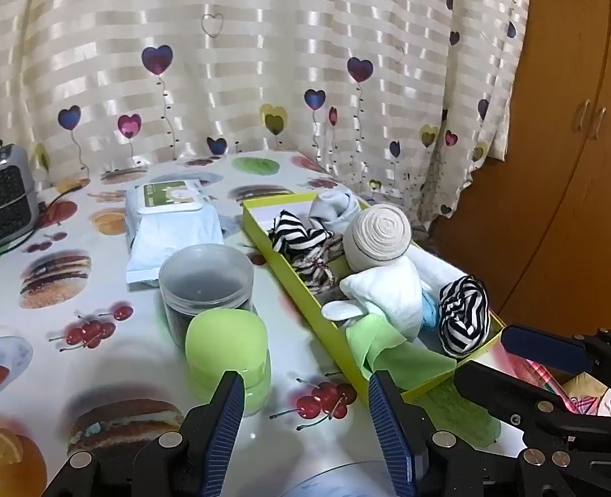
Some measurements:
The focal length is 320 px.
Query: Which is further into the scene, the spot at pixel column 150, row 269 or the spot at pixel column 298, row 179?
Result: the spot at pixel column 298, row 179
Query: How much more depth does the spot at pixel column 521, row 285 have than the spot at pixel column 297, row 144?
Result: 131mm
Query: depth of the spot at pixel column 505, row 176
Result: 836mm
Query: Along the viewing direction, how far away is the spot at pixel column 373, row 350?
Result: 184mm
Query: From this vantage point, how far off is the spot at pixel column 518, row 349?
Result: 145mm
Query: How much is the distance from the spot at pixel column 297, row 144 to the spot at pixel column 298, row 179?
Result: 196mm
